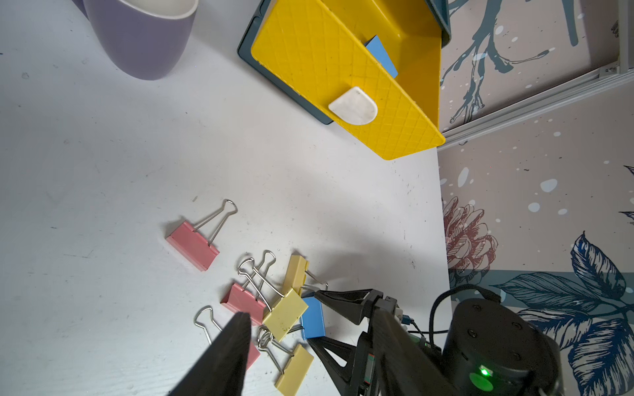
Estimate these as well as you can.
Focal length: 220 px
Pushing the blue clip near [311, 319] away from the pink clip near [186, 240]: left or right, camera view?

Right

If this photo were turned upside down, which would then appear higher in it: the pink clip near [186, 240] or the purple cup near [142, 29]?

The pink clip

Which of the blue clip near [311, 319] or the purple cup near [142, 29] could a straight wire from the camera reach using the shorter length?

The purple cup

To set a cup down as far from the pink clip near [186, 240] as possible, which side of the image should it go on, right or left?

Right

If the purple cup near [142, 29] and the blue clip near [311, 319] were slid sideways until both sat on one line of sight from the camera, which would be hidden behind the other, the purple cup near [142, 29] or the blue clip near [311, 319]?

The blue clip

